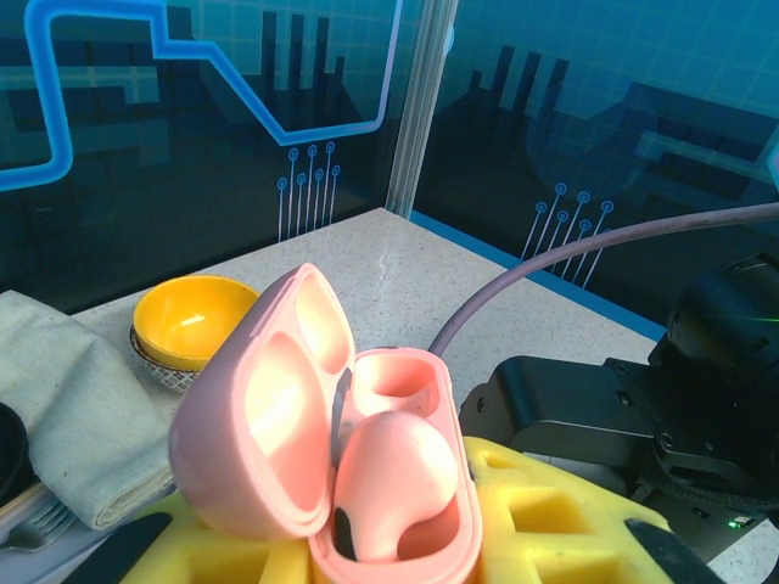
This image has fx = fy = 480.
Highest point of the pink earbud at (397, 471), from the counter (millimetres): 296
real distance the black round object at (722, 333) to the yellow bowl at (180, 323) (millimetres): 415
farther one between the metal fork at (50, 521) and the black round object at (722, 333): metal fork
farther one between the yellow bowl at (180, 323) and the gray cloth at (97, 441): yellow bowl
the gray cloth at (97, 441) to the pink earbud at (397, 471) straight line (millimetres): 358
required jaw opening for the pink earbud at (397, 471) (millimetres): 13
